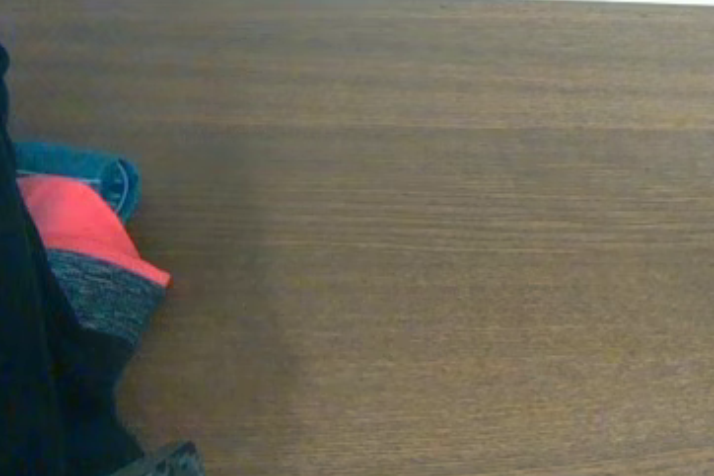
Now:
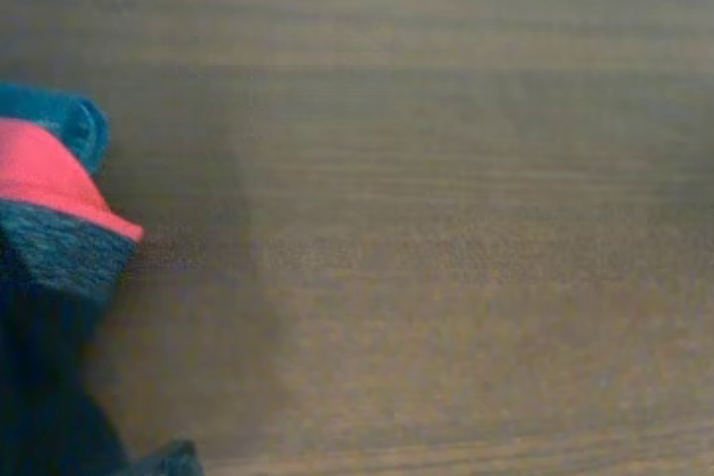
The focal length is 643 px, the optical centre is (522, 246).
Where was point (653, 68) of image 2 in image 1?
[642, 126]
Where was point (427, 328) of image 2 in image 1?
[432, 367]
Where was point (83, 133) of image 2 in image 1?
[119, 188]
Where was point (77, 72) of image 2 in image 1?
[113, 133]
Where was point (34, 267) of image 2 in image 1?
[76, 310]
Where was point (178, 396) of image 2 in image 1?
[200, 430]
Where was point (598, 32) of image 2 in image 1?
[591, 94]
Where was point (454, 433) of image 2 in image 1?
[458, 466]
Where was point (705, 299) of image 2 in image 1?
[692, 339]
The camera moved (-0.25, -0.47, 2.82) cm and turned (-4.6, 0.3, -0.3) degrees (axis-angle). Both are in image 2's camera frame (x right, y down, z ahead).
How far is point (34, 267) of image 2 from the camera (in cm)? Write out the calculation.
Same point in image 1: (76, 310)
Lens distortion: too large to triangulate
Estimated depth ≈ 27.7 cm
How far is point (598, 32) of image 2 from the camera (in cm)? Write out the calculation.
Same point in image 1: (591, 94)
Lens distortion: small
Corrected for the turn = (591, 94) rotated by (4.6, -0.3, 0.3) degrees = (590, 39)
Disparity in x = 590 - 598 = -8 px, too small to triangulate
Estimated depth ≈ 45.1 cm
